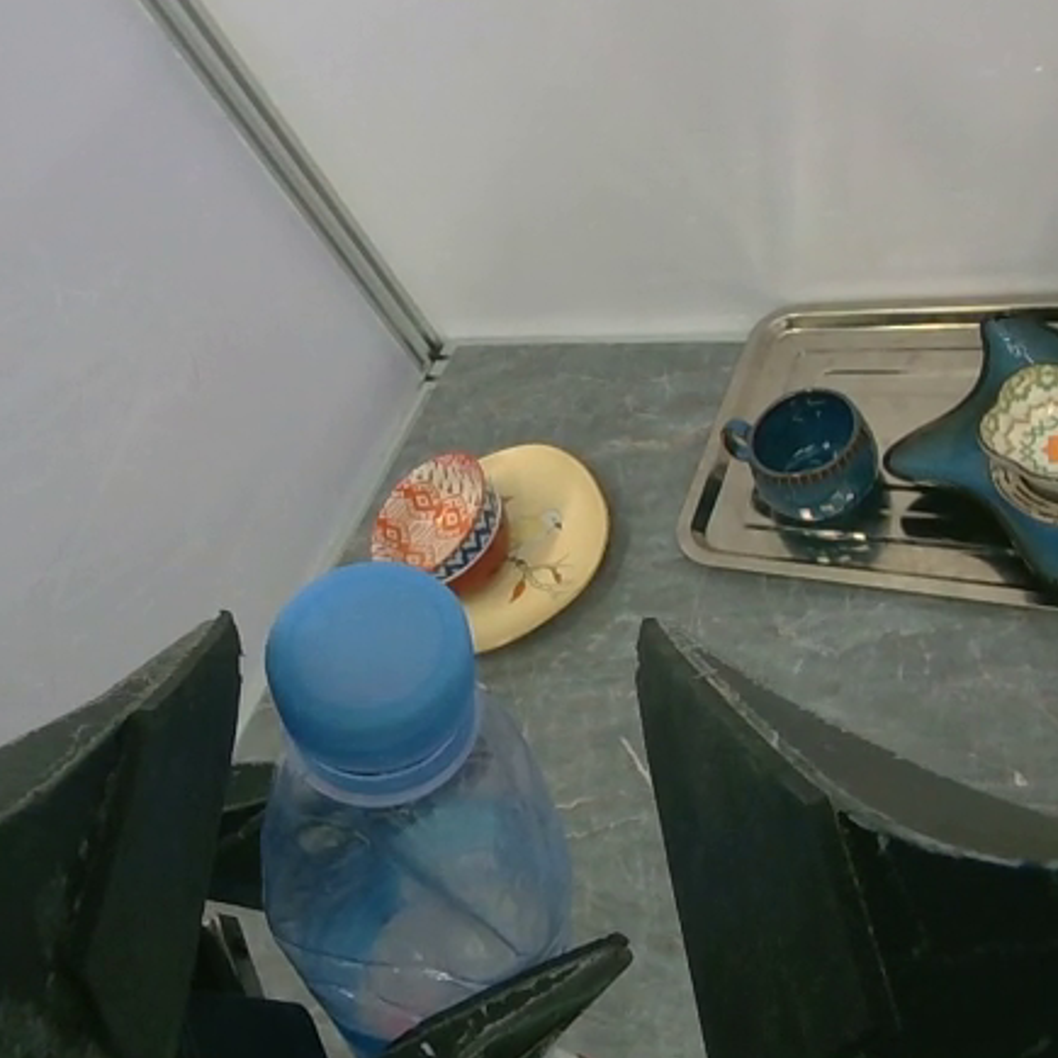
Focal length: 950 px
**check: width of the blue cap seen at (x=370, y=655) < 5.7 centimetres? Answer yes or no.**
Yes.

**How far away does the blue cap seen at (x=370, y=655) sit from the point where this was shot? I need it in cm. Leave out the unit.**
14.4

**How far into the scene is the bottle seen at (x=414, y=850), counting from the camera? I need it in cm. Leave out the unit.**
17.7

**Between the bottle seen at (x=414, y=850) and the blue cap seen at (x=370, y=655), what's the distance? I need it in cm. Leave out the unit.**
5.3

